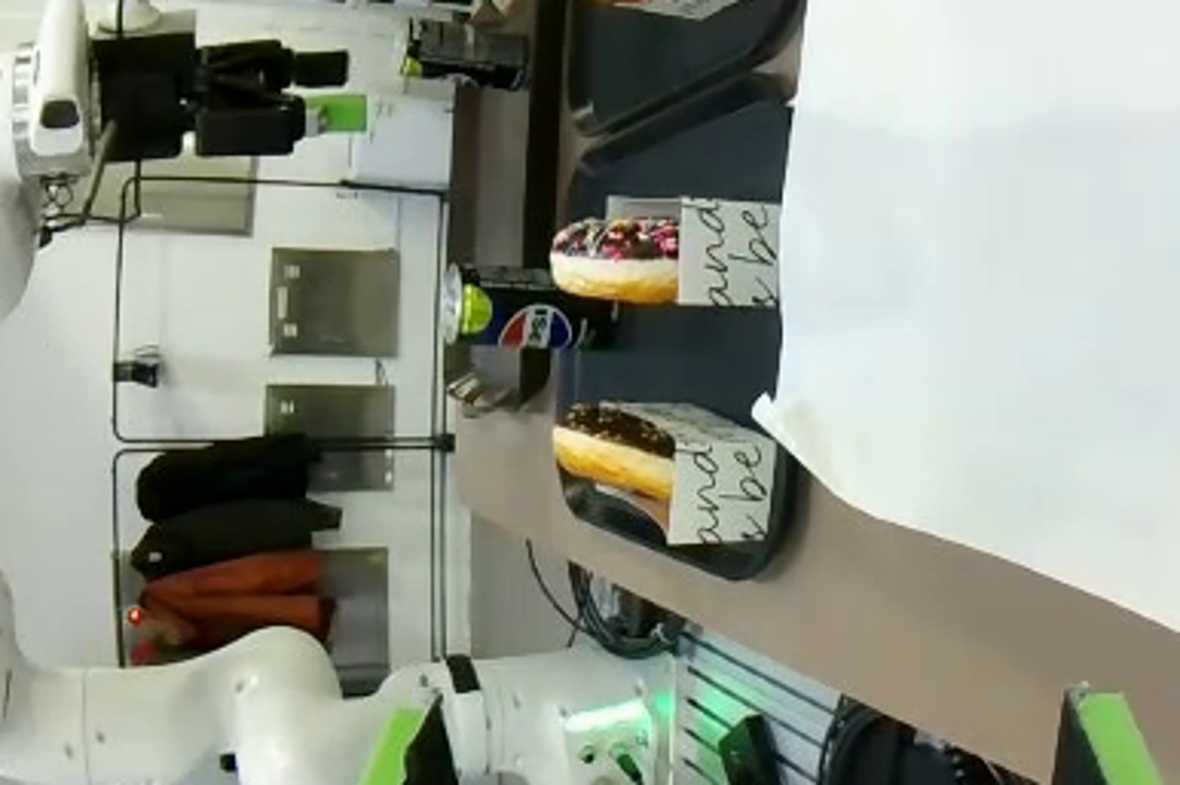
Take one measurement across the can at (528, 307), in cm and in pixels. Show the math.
Real size ≈ 5.0 cm
Edges: (525, 346), (532, 270)
Apparent size = sqrt((532 - 525)^2 + (346 - 270)^2) = 76 px
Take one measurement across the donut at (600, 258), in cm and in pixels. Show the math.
Real size ≈ 3.9 cm
Edges: (614, 221), (614, 297)
Apparent size = 297 - 221 = 76 px
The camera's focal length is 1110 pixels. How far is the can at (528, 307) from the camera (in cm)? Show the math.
Depth = focal length * real size / apparent size = 1110 * 5.0 / 76 = 73.0 cm
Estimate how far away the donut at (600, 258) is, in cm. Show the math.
Depth = focal length * real size / apparent size = 1110 * 3.9 / 76 = 57.0 cm
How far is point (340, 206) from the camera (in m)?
3.52
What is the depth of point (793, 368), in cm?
45.7
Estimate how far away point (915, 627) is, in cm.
45.3
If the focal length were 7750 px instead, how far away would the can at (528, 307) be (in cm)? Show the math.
Depth = focal length * real size / apparent size = 7750 * 5.0 / 76 = 509.9 cm
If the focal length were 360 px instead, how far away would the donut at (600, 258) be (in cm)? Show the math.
Depth = focal length * real size / apparent size = 360 * 3.9 / 76 = 18.5 cm
